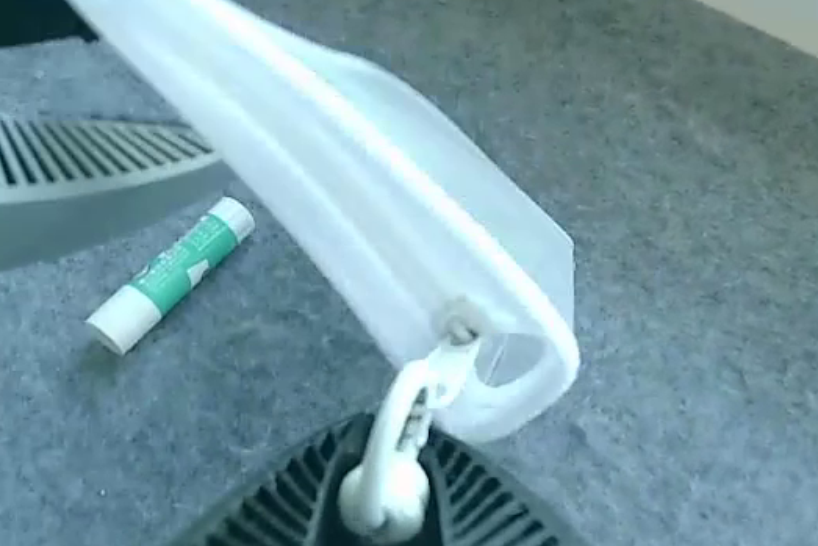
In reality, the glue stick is 0.7 inches wide.
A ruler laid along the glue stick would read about 3.3 inches.
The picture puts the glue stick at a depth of 11.6 inches.
